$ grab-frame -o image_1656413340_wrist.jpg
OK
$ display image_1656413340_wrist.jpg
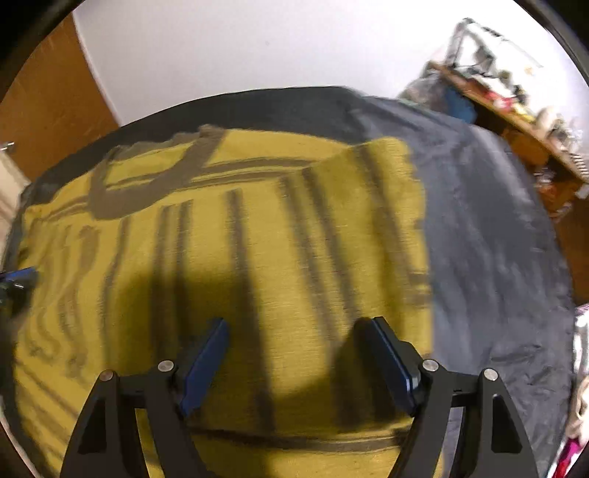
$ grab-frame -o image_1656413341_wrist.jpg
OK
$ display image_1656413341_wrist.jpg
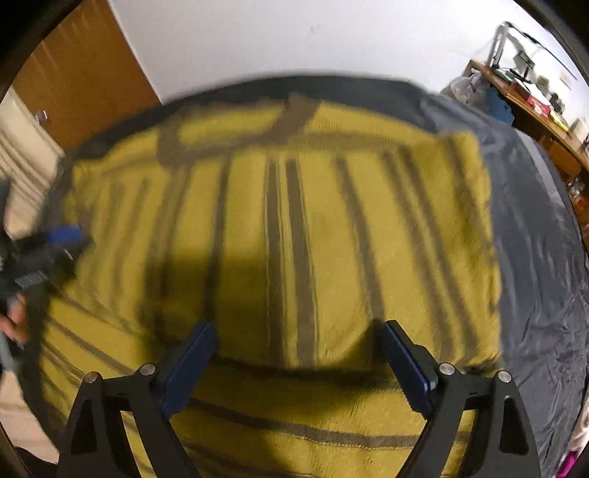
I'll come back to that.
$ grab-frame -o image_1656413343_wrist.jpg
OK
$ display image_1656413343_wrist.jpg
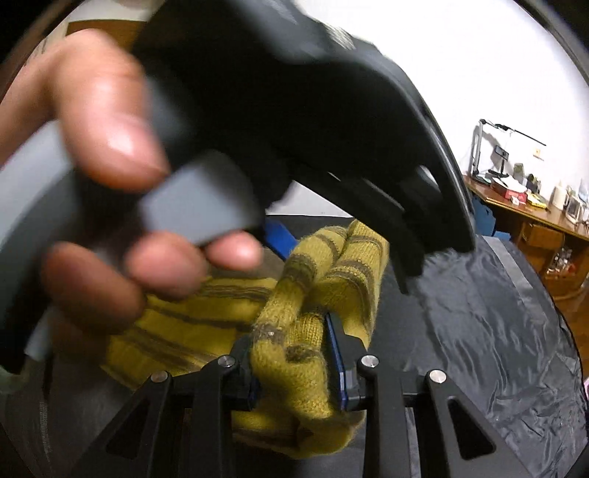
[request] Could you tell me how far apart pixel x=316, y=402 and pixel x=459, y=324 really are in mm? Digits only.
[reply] 237
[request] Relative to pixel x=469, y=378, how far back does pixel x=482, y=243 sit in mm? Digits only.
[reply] 175
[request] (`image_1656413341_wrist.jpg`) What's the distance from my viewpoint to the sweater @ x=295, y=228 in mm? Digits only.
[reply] 152
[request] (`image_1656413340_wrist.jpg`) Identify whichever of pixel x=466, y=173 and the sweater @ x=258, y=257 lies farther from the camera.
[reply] pixel x=466, y=173
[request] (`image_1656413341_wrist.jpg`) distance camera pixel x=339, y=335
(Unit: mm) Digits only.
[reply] 123
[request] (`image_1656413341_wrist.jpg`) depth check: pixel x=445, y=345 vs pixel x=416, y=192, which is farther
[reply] pixel x=416, y=192
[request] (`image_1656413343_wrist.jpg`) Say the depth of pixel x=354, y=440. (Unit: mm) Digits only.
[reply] 134
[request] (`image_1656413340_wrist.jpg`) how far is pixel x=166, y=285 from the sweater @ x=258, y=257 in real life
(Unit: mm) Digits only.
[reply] 64
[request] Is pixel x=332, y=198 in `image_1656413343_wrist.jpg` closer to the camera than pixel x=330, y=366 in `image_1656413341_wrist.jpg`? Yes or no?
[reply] Yes
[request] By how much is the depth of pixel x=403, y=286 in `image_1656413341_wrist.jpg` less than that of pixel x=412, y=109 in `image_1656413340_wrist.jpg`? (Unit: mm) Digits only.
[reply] 93
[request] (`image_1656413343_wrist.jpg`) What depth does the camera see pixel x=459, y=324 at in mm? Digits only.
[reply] 213
